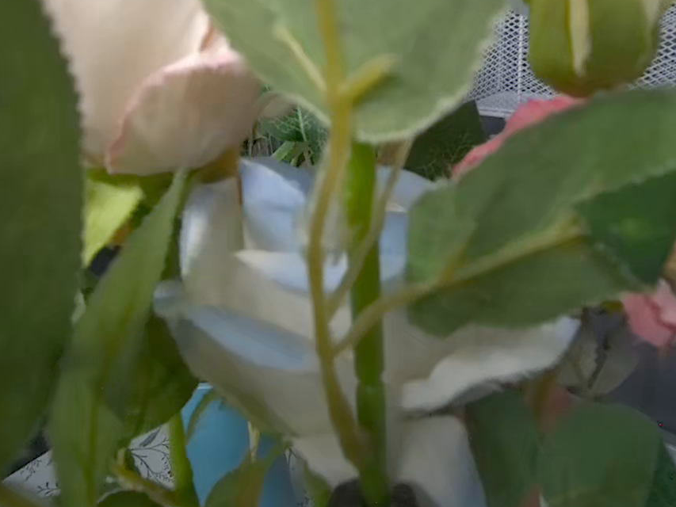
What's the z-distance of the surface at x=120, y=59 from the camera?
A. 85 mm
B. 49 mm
A. 85 mm
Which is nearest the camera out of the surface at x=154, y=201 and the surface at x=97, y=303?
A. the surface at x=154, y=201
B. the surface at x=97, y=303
B. the surface at x=97, y=303
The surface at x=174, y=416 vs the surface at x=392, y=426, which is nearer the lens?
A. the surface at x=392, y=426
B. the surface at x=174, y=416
A. the surface at x=392, y=426
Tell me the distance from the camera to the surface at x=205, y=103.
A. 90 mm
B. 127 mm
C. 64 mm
A. 90 mm
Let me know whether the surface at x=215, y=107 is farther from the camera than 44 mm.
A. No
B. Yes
B. Yes
